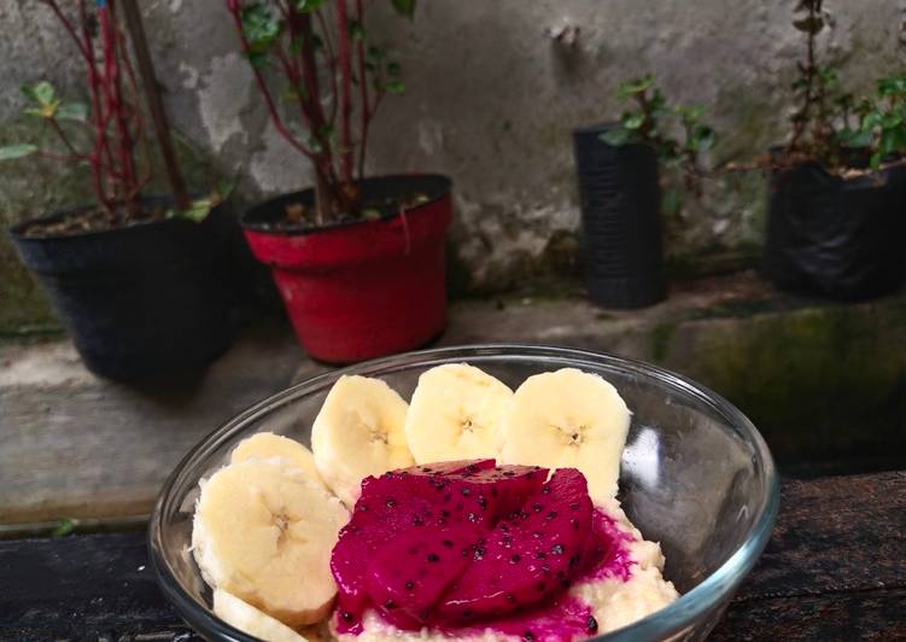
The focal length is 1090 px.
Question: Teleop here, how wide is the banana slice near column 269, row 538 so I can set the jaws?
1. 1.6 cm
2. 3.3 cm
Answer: 2. 3.3 cm

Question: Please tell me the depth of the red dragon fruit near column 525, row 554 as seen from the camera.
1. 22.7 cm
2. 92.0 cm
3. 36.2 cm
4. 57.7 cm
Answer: 1. 22.7 cm

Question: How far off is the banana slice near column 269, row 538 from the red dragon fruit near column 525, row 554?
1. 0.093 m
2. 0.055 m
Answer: 2. 0.055 m

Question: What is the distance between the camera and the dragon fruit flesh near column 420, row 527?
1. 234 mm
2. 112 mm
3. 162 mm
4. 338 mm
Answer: 1. 234 mm

